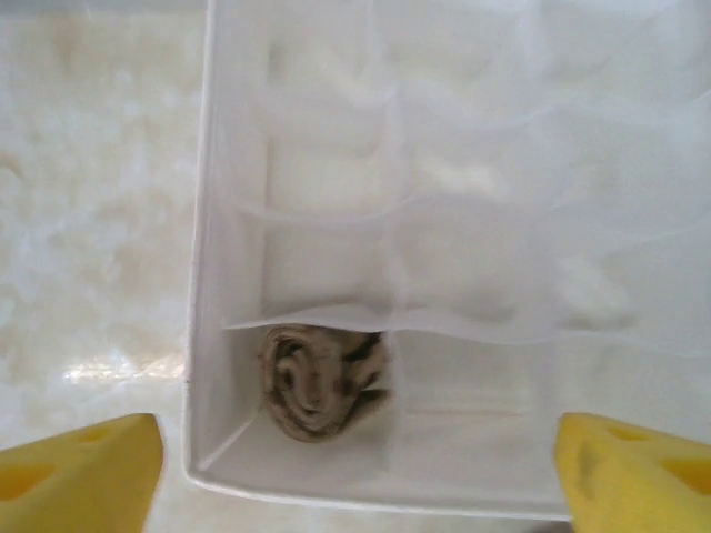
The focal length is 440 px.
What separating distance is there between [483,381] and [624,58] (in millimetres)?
206

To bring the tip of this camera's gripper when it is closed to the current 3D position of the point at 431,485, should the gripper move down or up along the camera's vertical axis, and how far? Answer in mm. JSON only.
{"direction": "down", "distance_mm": 62}

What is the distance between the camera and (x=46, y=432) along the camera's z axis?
29.4 centimetres

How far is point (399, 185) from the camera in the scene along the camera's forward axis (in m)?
0.30

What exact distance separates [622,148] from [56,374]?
0.39 meters

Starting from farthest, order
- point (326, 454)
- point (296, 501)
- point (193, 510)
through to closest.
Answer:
point (193, 510)
point (326, 454)
point (296, 501)

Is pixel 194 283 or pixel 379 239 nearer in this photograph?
pixel 194 283

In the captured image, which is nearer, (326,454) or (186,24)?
(326,454)

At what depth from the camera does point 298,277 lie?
298 mm

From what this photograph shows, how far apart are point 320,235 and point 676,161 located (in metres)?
0.21

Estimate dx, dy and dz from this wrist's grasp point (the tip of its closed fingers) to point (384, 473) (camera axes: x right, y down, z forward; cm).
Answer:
(1.3, 5.8, 10.7)

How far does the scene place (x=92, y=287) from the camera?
11.87 inches

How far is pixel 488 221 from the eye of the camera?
0.30 metres

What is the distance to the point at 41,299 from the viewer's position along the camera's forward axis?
301 mm

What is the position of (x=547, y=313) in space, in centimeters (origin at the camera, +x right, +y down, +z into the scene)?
(12.9, 2.9, 29.3)

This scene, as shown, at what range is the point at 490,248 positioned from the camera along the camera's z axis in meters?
0.30

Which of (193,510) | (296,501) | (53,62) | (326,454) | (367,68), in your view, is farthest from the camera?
(53,62)

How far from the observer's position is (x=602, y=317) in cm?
28.2

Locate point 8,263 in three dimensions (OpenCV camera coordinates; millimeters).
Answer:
(-243, -5, 302)

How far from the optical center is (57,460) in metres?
0.07

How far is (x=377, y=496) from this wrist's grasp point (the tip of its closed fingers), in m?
0.11

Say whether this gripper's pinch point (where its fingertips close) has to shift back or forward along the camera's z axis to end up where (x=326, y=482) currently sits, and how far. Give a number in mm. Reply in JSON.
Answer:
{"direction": "forward", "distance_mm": 100}

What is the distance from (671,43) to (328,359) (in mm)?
242

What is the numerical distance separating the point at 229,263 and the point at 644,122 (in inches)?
9.23

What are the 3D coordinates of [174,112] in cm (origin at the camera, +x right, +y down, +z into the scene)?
(-13.0, -11.4, 31.1)

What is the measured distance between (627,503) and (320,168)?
267mm
